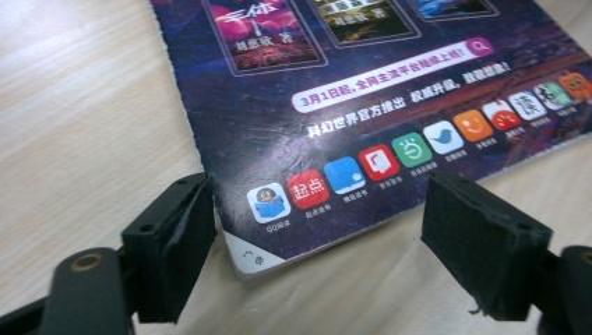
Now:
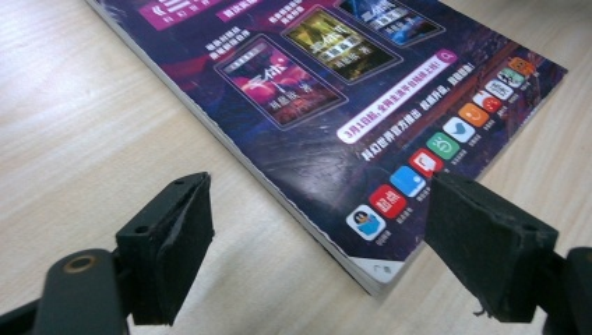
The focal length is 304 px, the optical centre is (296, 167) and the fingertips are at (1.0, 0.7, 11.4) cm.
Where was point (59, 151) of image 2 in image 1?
[54, 90]
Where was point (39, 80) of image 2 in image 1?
[25, 9]
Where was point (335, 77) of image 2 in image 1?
[326, 35]
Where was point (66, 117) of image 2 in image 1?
[59, 53]
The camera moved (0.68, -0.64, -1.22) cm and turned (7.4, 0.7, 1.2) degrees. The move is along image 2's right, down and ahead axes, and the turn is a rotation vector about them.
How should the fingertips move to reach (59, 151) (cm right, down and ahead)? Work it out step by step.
Same point in image 1: (54, 90)
Lens distortion: small
Without the rotation = (54, 90) rotated by (-7.4, -0.7, -1.2) degrees = (52, 135)
Disparity in y = 135 - 151 = -16 px
Pixels from centre = 135 - 167 = -32 px
Depth = (focal length * move down - pixels from centre * move ahead) / disparity = (304 * (-0.64) - (-32) * (-1.22)) / (-16) = (-194.56 - 39.04) / (-16) = -233.6 / (-16) = 14.6 cm
Right of the camera = (x - centre x) * depth / focal length = (59 - 296) * 14.6 / 304 = -11.4 cm
Down from the camera = (y - centre y) * depth / focal length = (151 - 167) * 14.6 / 304 = -0.8 cm
From the fingertips = (right, down, depth) - fingertips = (-11.4, -0.8, 14.6) - (1.0, 0.7, 11.4) = (-12.4, -1.5, 3.2) cm
Between the fingers? no
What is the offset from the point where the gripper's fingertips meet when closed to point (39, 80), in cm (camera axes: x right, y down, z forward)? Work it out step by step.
Same point in image 1: (25, 9)
Lens distortion: small
Without the rotation = (25, 9) rotated by (-7.4, -0.7, -1.2) degrees = (31, 60)
Disparity in y = 60 - 80 = -20 px
Pixels from centre = 60 - 167 = -107 px
Depth = (focal length * move down - pixels from centre * move ahead) / disparity = (304 * (-0.64) - (-107) * (-1.22)) / (-20) = (-194.56 - 130.54) / (-20) = -325.1 / (-20) = 16.3 cm
Right of the camera = (x - centre x) * depth / focal length = (39 - 296) * 16.3 / 304 = -13.8 cm
Down from the camera = (y - centre y) * depth / focal length = (80 - 167) * 16.3 / 304 = -4.7 cm
From the fingertips = (right, down, depth) - fingertips = (-13.8, -4.7, 16.3) - (1.0, 0.7, 11.4) = (-14.8, -5.4, 4.9) cm
Between the fingers? no
